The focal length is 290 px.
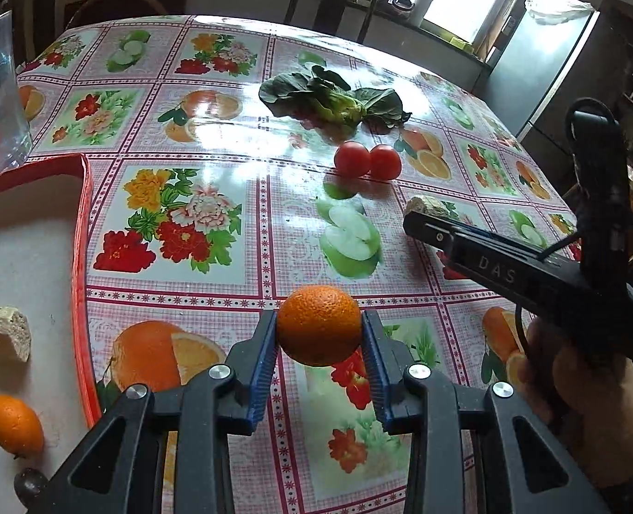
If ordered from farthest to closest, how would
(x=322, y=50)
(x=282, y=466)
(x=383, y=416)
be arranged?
(x=322, y=50) → (x=282, y=466) → (x=383, y=416)

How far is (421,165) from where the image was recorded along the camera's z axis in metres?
0.29

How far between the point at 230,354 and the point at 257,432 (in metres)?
0.06

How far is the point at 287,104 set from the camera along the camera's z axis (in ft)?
0.89

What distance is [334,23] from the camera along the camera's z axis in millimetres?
992

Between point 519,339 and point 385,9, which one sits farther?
point 385,9

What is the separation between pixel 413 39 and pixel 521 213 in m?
1.42

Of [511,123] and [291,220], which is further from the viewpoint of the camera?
[511,123]

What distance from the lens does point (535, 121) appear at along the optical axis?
95.9 cm

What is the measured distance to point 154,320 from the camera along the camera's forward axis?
0.432 feet

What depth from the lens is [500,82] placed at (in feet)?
3.80

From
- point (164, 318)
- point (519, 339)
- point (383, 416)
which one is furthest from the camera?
point (519, 339)

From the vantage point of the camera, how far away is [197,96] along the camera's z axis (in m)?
0.24

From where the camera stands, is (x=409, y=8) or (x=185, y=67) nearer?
(x=185, y=67)

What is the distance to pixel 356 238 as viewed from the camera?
206 mm

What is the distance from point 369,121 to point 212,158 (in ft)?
0.62

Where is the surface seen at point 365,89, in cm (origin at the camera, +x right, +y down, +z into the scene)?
(6.2, -21.3, 31.4)

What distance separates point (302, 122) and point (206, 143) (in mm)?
103

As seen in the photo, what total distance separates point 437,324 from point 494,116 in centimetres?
54.1

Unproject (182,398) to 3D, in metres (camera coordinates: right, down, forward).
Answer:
(-0.037, 0.040, 0.066)

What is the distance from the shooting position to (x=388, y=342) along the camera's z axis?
3.78 inches

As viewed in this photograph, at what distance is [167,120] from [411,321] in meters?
0.27

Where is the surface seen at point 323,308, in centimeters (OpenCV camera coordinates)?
(0.3, 1.9, 10.6)
